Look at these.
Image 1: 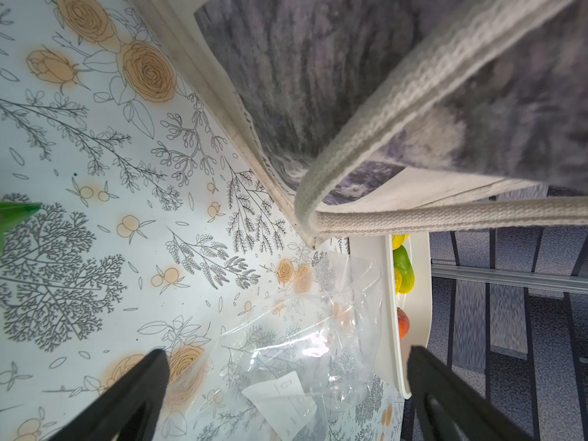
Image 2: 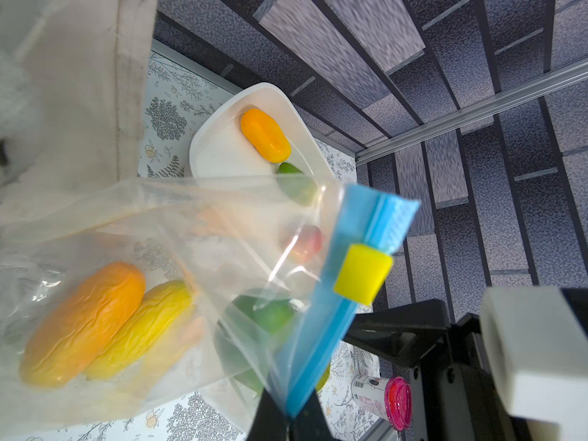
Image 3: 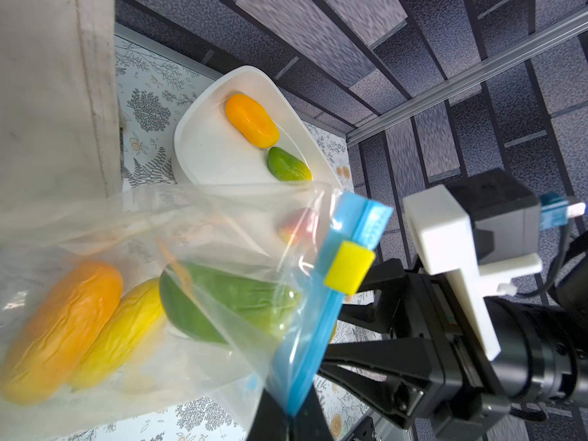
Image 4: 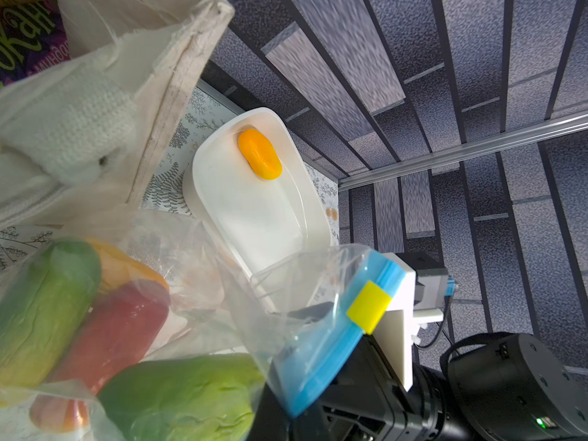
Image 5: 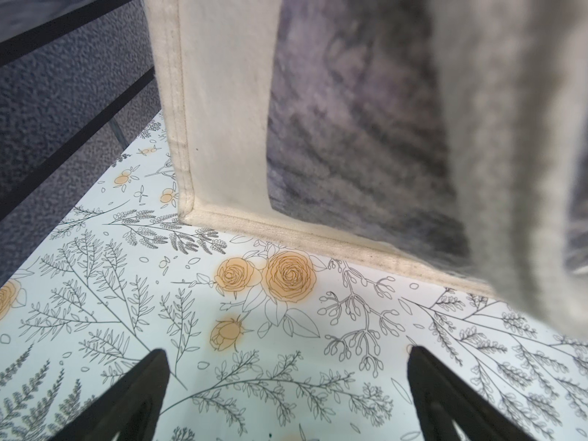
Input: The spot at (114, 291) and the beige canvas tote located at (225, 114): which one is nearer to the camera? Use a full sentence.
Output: Of the spot at (114, 291) and the beige canvas tote located at (225, 114), nearest the camera position is the beige canvas tote located at (225, 114).
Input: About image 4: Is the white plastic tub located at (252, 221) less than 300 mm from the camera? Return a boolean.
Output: False
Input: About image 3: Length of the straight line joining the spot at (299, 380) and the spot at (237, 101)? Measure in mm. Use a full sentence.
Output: Measured point to point, the spot at (299, 380) and the spot at (237, 101) are 455 mm apart.
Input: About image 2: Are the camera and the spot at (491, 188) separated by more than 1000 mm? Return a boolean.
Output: False
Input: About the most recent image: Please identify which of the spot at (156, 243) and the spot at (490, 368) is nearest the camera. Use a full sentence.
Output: The spot at (156, 243) and the spot at (490, 368) differ in depth, and the closer of them is the spot at (490, 368).
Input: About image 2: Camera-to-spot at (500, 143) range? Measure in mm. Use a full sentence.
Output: The spot at (500, 143) is at a depth of 649 mm.
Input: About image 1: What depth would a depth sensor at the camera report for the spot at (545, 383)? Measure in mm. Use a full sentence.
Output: The depth of the spot at (545, 383) is 668 mm.
